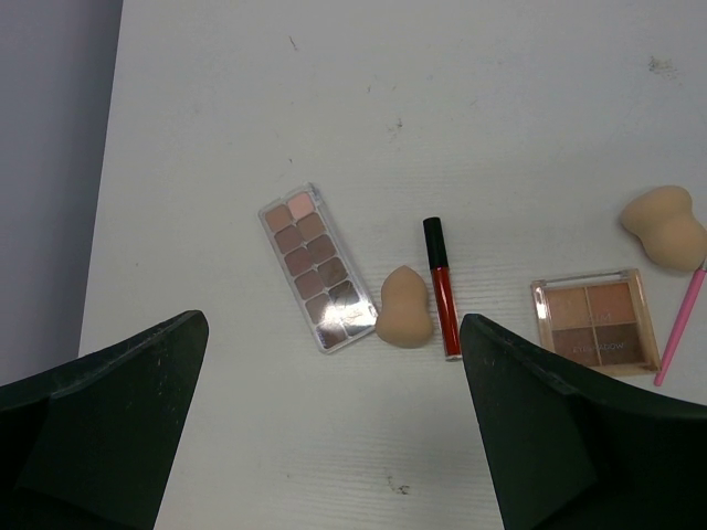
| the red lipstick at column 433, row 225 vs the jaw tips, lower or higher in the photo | Higher |
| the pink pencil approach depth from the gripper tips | 3 in |
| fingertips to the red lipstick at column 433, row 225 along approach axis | 6 in |
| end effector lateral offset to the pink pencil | Right: 9 in |
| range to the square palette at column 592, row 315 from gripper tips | 8 in |
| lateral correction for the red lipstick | Right |
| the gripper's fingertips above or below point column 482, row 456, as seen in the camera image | Above |
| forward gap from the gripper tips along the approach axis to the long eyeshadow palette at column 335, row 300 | 4 in |
